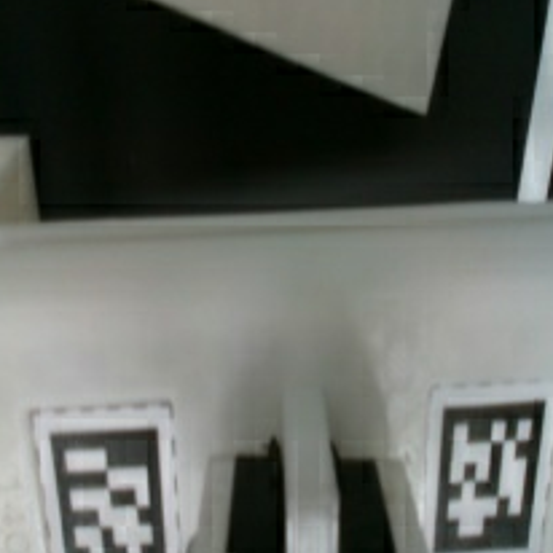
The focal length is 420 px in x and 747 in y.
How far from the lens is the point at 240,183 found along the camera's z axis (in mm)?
137

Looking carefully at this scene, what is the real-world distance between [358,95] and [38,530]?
10.6cm

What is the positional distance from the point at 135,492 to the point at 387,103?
0.098 m

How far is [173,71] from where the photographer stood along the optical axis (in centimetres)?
12.6

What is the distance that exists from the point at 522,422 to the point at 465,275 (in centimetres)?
2.1

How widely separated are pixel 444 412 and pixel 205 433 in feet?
0.149

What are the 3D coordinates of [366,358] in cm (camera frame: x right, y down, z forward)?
(1.7, 0.9, 7.9)

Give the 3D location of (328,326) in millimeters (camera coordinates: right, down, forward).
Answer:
(10, 5, 77)

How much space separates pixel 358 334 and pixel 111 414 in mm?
46

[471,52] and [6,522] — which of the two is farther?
[471,52]

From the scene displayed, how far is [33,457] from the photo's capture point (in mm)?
80

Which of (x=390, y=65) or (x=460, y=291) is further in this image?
(x=390, y=65)

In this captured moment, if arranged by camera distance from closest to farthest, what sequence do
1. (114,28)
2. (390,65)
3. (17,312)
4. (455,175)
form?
(17,312), (390,65), (114,28), (455,175)

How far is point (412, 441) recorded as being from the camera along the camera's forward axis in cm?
8.2

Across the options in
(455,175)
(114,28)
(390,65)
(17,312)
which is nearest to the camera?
(17,312)

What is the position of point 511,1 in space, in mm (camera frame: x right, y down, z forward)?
(73, -48, 130)

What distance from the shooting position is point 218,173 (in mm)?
135

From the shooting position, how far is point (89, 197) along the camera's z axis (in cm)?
13.3

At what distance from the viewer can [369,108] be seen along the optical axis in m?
0.134

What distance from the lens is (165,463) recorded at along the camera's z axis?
81 millimetres

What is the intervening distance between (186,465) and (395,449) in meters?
0.040

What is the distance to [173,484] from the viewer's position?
8.2 centimetres

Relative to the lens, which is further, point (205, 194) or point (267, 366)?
point (205, 194)
